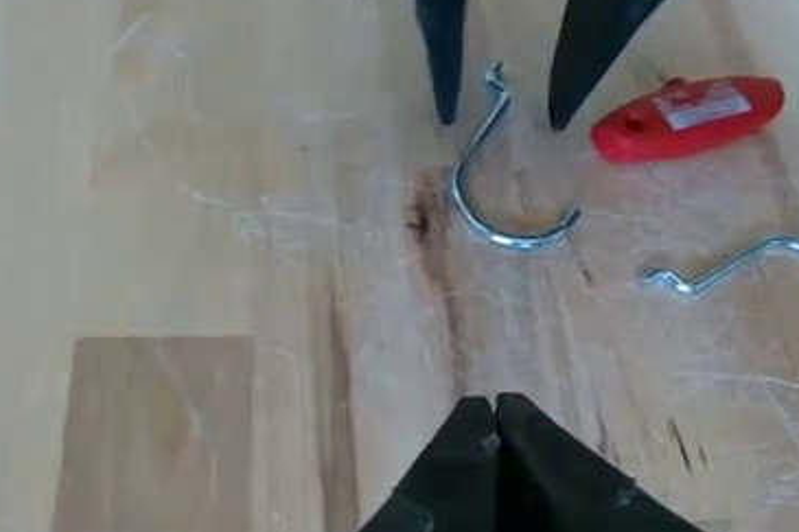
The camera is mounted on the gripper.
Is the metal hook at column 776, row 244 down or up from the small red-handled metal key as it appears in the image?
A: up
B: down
B
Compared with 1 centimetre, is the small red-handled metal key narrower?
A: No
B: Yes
A
